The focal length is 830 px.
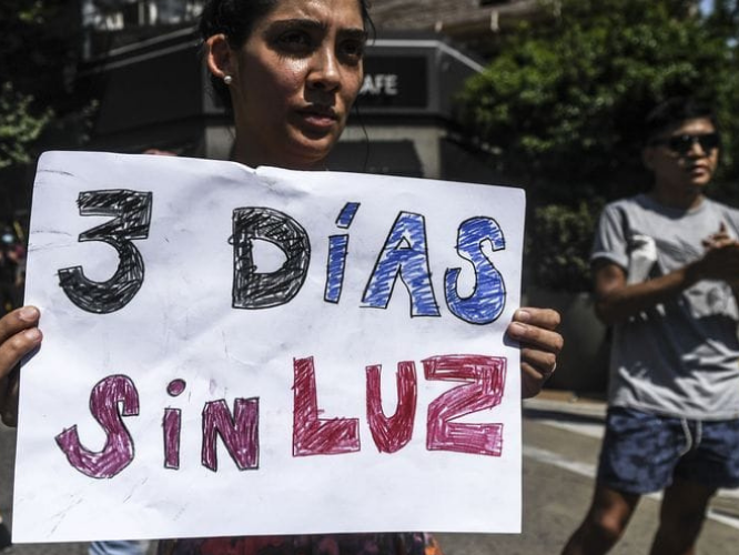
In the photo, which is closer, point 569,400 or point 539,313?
point 539,313

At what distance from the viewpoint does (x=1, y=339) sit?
1.19m

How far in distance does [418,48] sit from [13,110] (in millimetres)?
7450

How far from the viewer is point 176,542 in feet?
4.38

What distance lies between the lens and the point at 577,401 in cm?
799

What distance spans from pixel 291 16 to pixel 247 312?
0.50m

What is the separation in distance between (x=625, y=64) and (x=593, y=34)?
2.70ft

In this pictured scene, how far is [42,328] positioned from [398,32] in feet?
46.7

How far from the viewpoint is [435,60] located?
1468cm

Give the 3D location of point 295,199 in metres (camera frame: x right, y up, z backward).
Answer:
(-0.12, 0.12, -1.30)

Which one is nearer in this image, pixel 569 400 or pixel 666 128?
pixel 666 128

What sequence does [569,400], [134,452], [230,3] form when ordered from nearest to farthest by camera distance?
1. [134,452]
2. [230,3]
3. [569,400]

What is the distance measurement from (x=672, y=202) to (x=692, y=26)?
337 inches

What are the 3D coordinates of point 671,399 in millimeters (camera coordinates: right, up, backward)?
(993, -399, -2714)

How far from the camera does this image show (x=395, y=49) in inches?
578

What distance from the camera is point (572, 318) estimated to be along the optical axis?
8.38 m

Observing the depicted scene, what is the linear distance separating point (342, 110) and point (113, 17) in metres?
17.8

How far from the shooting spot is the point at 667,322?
2.78m

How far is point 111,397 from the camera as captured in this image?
4.05 feet

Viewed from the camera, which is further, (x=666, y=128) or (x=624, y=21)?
(x=624, y=21)

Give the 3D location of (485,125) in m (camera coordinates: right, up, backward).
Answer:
(1.60, 2.09, -11.42)

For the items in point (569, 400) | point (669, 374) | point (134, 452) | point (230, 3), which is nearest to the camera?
point (134, 452)

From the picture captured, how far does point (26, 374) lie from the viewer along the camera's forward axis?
1.19 meters
